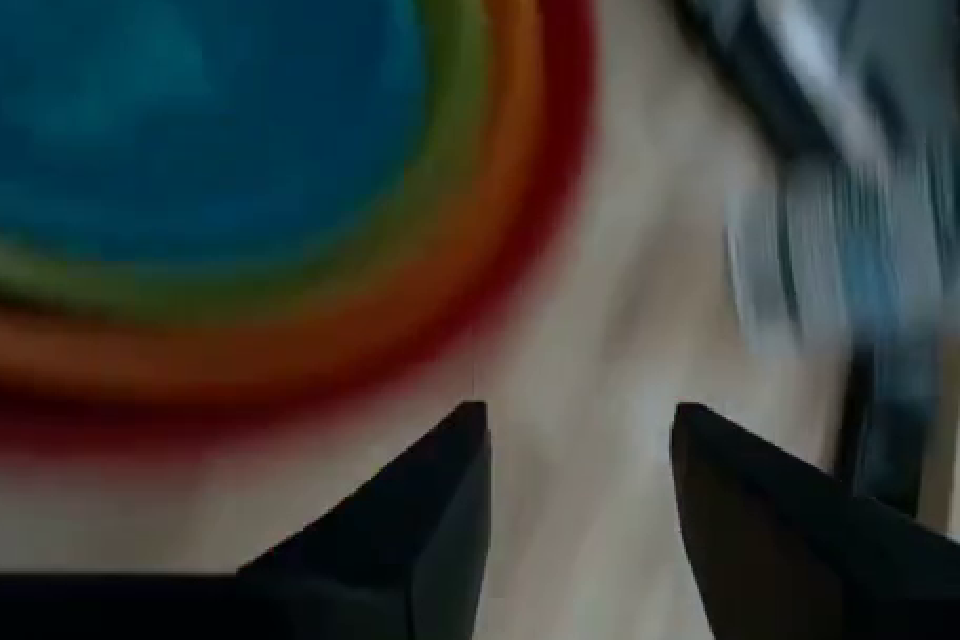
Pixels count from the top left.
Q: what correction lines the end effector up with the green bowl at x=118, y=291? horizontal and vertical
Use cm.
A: Move 9.5 cm to the left and 0.7 cm up.
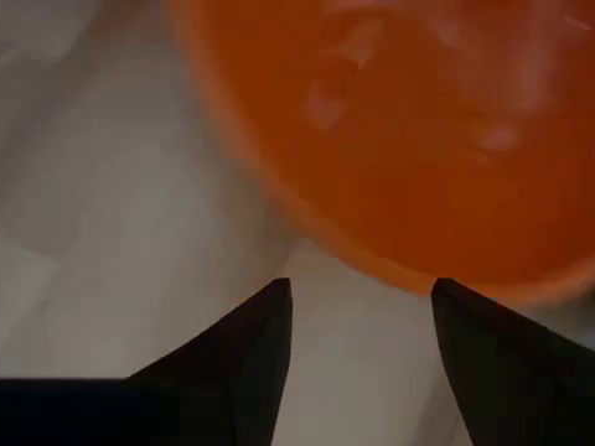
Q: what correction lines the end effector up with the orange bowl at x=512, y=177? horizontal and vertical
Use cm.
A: Move 7.7 cm to the right and 1.1 cm up.
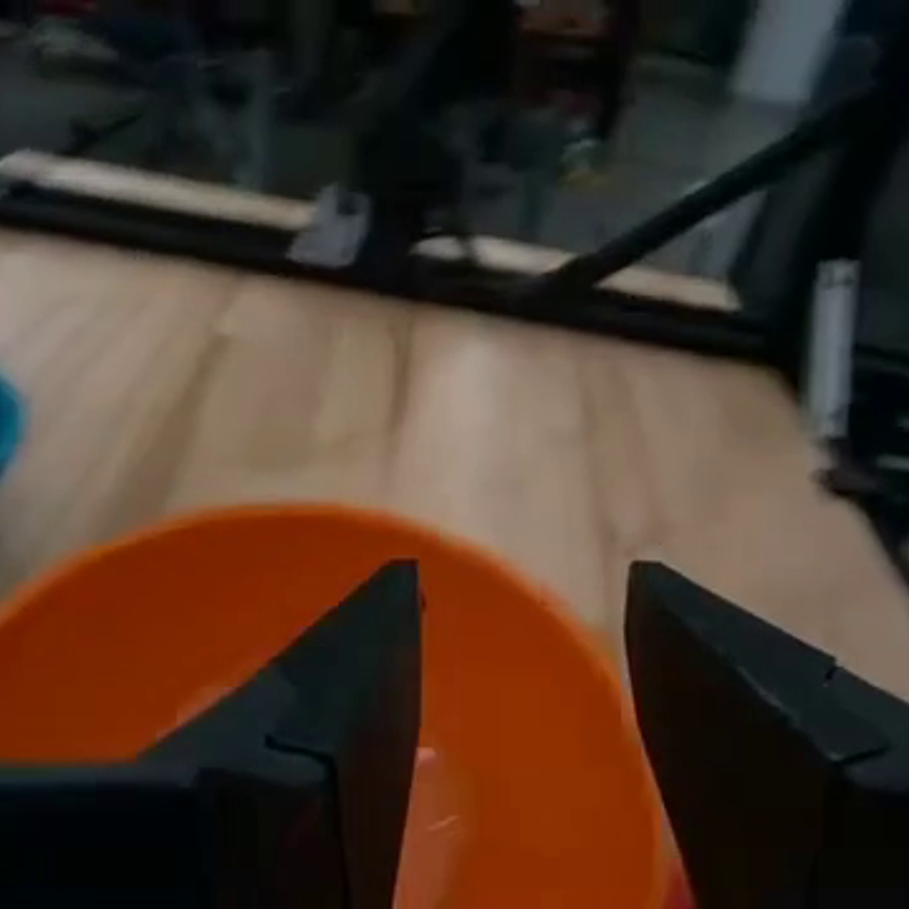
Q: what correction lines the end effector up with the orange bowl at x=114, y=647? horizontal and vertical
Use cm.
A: Move 13.7 cm to the left and 10.7 cm down.
